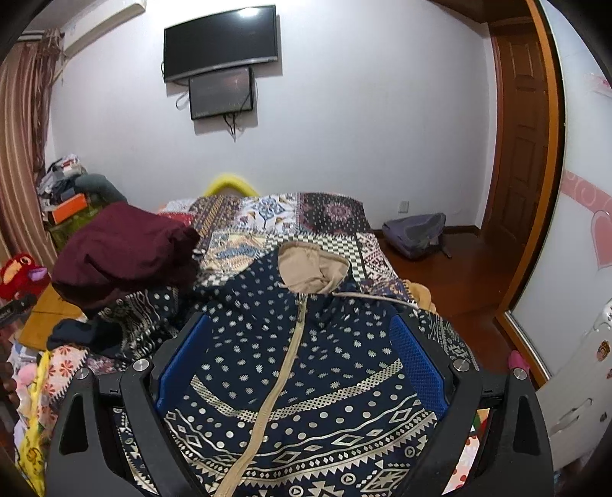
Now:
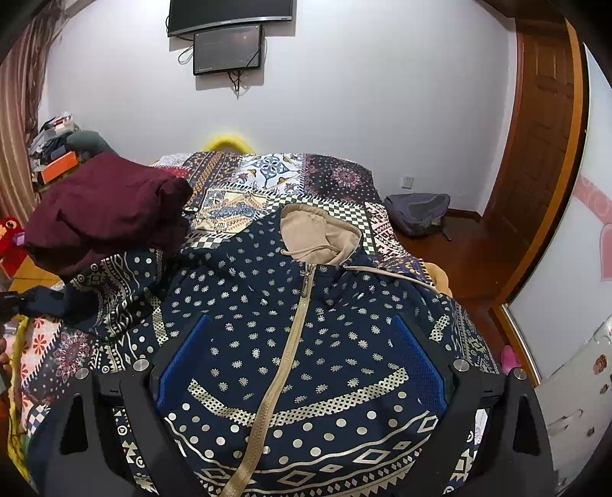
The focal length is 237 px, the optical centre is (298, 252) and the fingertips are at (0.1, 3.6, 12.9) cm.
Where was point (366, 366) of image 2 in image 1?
[347, 372]
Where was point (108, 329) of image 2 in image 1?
[134, 353]
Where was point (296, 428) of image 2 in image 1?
[288, 420]
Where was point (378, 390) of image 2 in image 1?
[355, 390]
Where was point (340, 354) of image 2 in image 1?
[327, 365]
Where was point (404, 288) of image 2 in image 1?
[384, 307]
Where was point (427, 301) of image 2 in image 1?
[404, 316]
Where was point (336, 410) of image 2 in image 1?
[320, 405]
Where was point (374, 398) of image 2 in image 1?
[351, 396]
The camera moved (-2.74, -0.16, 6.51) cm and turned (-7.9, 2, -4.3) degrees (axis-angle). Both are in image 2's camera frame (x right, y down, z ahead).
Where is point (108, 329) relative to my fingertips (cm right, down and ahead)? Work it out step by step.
Match in image 1: (134, 353)
Lens distortion: too large to triangulate
Depth by eye ≈ 21.7 cm
Right of the camera ≈ -24.2 cm
Down from the camera ≈ 9.8 cm
From the fingertips = (right, down, depth) − fingertips = (-24.2, 9.8, 21.7) − (0.1, 3.6, 12.9) = (-24.3, 6.2, 8.8) cm
Between the fingers? no
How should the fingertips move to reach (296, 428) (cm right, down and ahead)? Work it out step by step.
Match in image 1: (288, 420)
Lens distortion: significant, but it mostly cancels in the depth
Without the rotation = (288, 420) rotated by (7.9, -2, 4.3) degrees = (270, 374)
Disparity in y = 374 − 428 = -54 px
Pixels from centre = 374 − 252 = 122 px
Depth = (focal length × move down − pixels from centre × move ahead) / disparity = (237 × (-0.16) − 122 × 6.51) / (-54) = (-37.92 − 794.22) / (-54) = -832.14 / (-54) = 15.4 cm
Right of the camera ≈ -0.2 cm
Down from the camera ≈ 14.3 cm
From the fingertips = (right, down, depth) − fingertips = (-0.2, 14.3, 15.4) − (0.1, 3.6, 12.9) = (-0.3, 10.7, 2.5) cm
Between the fingers? no
